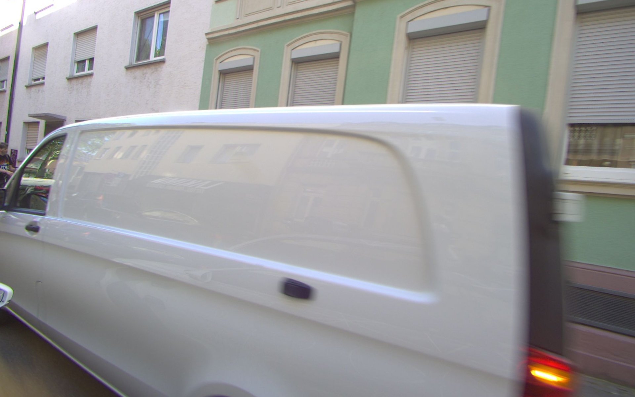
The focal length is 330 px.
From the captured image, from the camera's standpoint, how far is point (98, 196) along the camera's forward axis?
75.0 inches

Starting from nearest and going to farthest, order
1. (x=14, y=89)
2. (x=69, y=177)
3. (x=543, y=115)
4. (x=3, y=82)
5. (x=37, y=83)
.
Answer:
(x=543, y=115) → (x=69, y=177) → (x=37, y=83) → (x=14, y=89) → (x=3, y=82)

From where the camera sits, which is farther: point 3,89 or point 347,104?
point 3,89

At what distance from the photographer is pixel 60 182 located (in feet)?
7.25

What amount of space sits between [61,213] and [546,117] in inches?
105

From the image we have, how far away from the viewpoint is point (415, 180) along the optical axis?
3.33 feet

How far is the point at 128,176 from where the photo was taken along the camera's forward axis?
1.78 meters

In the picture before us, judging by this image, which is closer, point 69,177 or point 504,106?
point 504,106

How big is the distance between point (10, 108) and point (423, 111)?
58.9ft

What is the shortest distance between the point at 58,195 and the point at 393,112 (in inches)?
88.3

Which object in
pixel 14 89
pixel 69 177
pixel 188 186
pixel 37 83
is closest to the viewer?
pixel 188 186

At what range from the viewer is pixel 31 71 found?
12593mm

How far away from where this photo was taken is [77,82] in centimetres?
1027

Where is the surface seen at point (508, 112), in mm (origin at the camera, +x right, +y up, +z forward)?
(633, 305, 1089)

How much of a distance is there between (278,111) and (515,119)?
966mm

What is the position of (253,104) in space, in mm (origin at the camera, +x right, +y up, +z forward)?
(-246, 370, 1221)

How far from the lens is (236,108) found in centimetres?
144

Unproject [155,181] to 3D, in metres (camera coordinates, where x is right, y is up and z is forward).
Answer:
(-0.80, 0.12, 1.60)

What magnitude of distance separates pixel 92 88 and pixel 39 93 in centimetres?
401

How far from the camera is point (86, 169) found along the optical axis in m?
2.02

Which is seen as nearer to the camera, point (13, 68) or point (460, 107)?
point (460, 107)

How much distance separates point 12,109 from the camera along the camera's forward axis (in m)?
13.2

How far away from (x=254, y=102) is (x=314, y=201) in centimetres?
44
